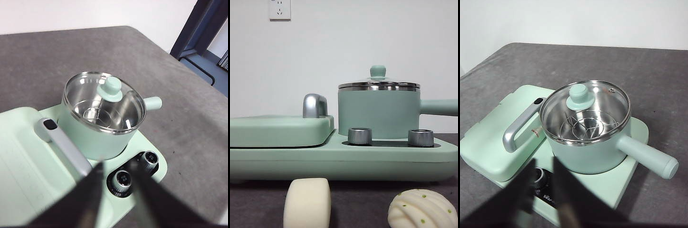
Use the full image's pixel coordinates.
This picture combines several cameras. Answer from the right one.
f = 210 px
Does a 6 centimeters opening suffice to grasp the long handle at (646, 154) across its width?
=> Yes.
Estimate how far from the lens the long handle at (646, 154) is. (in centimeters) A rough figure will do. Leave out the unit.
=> 31
